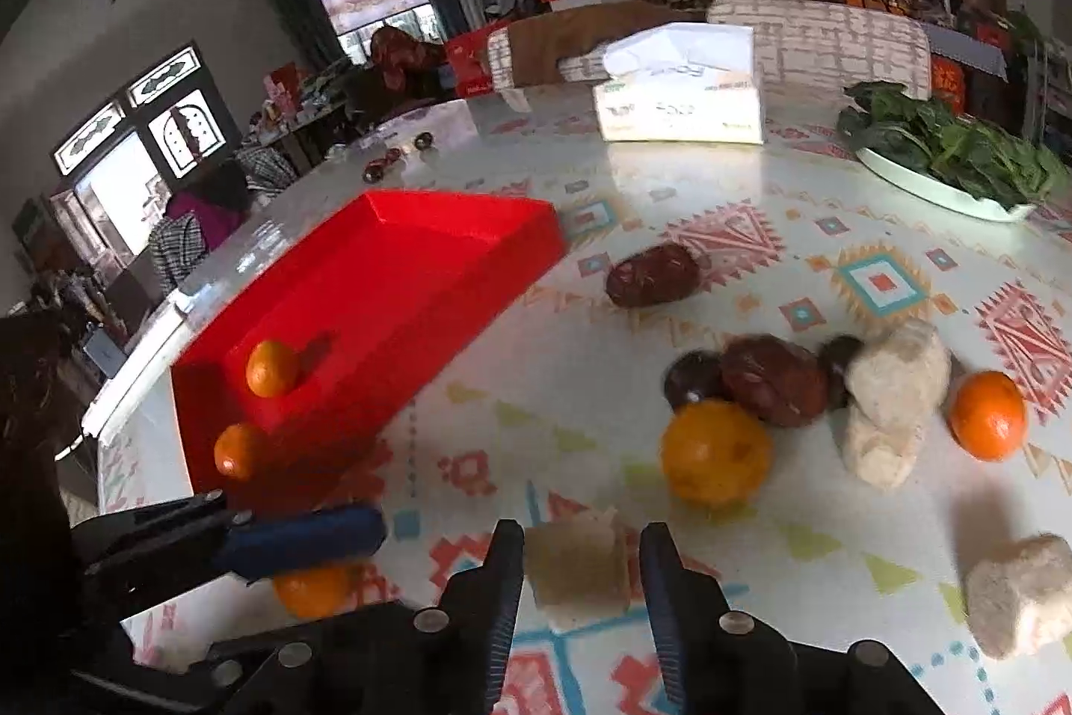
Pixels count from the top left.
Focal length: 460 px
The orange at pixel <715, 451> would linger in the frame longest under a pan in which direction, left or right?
right
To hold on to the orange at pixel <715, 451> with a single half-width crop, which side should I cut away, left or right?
left
